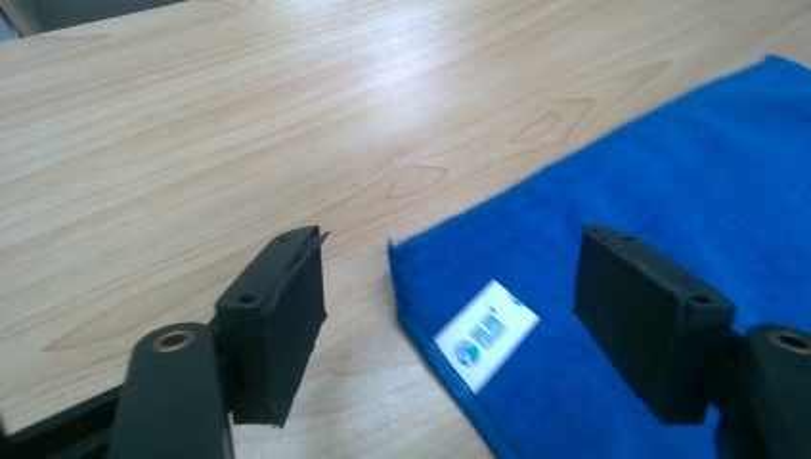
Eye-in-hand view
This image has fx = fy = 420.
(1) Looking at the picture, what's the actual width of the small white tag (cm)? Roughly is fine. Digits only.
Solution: 2
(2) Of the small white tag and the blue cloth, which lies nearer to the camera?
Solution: small white tag
